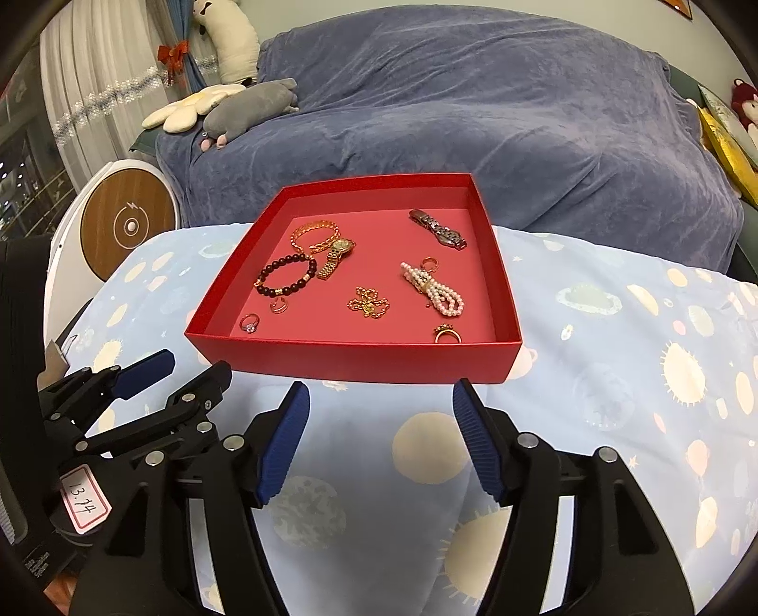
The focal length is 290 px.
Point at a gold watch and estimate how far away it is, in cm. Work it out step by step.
Pixel: (343, 247)
Edges: (316, 276), (348, 239)
Size in pixels = √((348 - 316)² + (276 - 239)²) = 49 px
Real size ≈ 5.1 cm
Depth = focal length × real size / size in pixels = 290 × 5.1 / 49 = 30.2 cm
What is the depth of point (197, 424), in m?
0.102
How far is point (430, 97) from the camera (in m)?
0.819
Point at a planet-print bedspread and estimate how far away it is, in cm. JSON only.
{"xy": [383, 473], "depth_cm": 15.9}
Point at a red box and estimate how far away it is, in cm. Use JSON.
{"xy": [393, 238], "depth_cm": 31.5}
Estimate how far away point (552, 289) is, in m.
0.231
